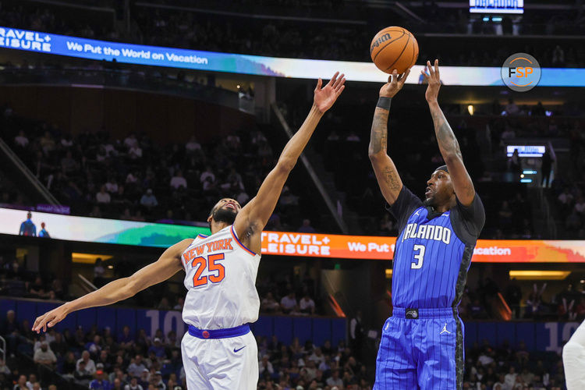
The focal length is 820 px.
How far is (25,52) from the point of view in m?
29.3

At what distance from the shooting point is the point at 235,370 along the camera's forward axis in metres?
5.80

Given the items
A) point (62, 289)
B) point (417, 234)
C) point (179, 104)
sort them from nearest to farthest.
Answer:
point (417, 234) < point (62, 289) < point (179, 104)

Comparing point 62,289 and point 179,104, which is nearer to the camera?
point 62,289

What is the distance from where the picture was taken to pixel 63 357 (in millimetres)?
18266

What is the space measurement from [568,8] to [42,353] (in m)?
29.7

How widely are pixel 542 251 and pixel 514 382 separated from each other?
663cm

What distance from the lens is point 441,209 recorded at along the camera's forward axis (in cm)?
640

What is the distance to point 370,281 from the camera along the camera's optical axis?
27.2 metres

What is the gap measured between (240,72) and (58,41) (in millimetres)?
6714

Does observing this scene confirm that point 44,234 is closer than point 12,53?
Yes

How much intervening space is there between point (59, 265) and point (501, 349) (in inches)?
534

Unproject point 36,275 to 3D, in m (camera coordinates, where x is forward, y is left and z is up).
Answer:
(21.97, 6.91, -2.18)

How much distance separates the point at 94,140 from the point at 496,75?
16296 millimetres

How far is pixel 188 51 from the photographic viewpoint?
3075 centimetres

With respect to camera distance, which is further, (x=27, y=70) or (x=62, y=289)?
(x=27, y=70)

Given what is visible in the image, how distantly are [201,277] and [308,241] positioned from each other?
18.8 m

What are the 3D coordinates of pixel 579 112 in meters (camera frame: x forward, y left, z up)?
(34.41, -12.13, 3.47)

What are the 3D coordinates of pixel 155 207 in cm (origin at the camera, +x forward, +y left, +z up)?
(2422, 407, -38)

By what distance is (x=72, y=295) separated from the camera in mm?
22328

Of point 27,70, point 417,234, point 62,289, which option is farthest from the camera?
point 27,70

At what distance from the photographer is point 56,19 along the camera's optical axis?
3158 centimetres

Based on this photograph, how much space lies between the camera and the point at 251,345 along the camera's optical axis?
5949mm
